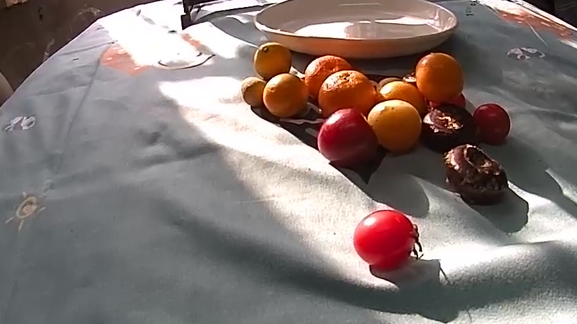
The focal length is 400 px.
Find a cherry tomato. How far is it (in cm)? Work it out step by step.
Position in the image: (387, 236)
Edges: (363, 259), (409, 219)
Size in pixels = √((409 - 363)² + (259 - 219)²) = 61 px
True size ≈ 3.1 cm
Distance from the camera = focal length · true size / size in pixels = 400 · 3.1 / 61 = 20.3 cm
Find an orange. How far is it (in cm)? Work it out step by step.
Position in the image: (348, 89)
Edges: (318, 93), (375, 92)
Size in pixels = √((375 - 318)² + (93 - 92)²) = 57 px
True size ≈ 4.4 cm
Distance from the camera = focal length · true size / size in pixels = 400 · 4.4 / 57 = 30.9 cm
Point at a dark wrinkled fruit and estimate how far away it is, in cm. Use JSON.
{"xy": [476, 176], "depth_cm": 21.9}
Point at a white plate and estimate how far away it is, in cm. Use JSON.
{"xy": [351, 25], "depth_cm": 48.9}
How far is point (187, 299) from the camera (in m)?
0.198
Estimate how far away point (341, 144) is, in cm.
25.3
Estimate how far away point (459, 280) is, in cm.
17.8
